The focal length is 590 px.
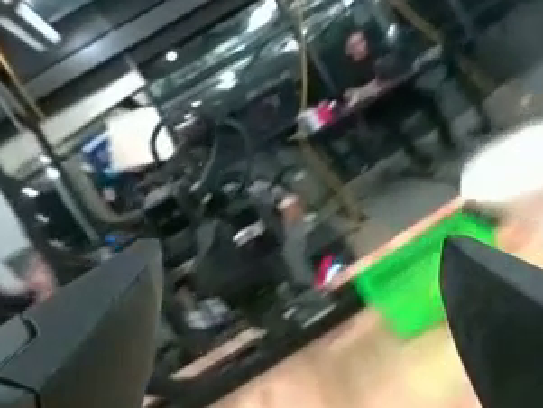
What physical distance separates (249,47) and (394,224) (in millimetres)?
1590

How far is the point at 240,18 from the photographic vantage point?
4042 millimetres

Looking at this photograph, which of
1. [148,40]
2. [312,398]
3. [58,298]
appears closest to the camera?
[58,298]

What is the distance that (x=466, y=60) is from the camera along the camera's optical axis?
4.228 metres

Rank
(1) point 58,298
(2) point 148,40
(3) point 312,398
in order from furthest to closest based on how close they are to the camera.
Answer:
1. (2) point 148,40
2. (3) point 312,398
3. (1) point 58,298

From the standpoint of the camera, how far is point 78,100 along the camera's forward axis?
3.937 m

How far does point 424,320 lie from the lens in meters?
0.635

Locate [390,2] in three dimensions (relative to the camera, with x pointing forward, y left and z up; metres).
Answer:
(4.122, -0.840, 1.424)

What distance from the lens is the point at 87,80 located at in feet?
12.913

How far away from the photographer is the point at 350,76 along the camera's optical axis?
417.7 centimetres

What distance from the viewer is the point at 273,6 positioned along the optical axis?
13.286 ft

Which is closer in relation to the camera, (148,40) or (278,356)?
(278,356)

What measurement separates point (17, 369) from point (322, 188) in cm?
427.9

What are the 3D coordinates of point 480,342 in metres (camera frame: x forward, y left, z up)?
(0.100, -0.035, -0.023)

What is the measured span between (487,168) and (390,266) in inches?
12.19

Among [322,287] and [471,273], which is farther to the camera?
[322,287]

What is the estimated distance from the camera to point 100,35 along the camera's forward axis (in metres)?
3.905

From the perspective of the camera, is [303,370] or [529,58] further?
[529,58]

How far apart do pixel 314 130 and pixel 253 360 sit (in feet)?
11.530

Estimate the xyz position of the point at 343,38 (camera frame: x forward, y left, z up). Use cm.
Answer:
(413.2, -50.8, 116.9)

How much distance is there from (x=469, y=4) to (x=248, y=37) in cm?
159.4

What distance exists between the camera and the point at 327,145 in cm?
425.7

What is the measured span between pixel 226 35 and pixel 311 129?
2.901ft
